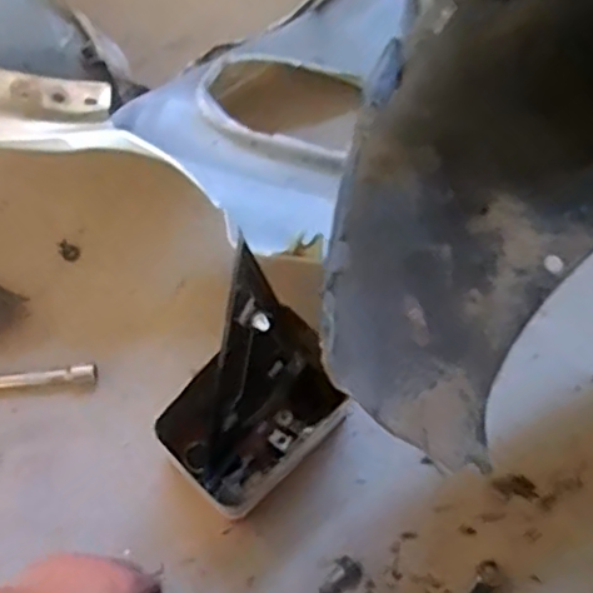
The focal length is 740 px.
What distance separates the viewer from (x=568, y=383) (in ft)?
2.578

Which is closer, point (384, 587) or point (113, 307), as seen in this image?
point (384, 587)

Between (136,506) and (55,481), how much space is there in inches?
3.39

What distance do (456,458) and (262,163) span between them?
393 mm

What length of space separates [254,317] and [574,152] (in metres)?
0.270

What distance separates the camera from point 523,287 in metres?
0.498

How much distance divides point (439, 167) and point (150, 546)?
0.443m

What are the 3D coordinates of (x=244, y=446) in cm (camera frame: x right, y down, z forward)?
(-5.0, 14.3, 70.5)

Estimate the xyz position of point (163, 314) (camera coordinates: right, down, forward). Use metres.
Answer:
(-0.142, 0.019, 0.779)

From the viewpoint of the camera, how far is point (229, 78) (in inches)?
34.71

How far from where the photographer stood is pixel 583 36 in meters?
0.542

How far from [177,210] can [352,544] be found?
39.6 centimetres

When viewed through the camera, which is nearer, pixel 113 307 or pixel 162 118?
pixel 162 118

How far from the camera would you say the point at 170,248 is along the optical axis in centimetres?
80.7

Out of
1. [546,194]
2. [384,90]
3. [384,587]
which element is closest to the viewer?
[384,90]

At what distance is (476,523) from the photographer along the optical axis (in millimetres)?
717

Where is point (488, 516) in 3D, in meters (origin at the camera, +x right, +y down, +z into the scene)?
(0.181, 0.209, 0.721)

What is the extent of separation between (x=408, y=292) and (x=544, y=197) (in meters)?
0.120

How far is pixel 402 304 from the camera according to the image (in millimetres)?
468

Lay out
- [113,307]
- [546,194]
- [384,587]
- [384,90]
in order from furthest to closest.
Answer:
[113,307] > [384,587] > [546,194] > [384,90]

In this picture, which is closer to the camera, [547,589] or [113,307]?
[547,589]

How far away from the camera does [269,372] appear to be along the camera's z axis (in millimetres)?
671

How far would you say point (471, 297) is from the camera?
49.1cm
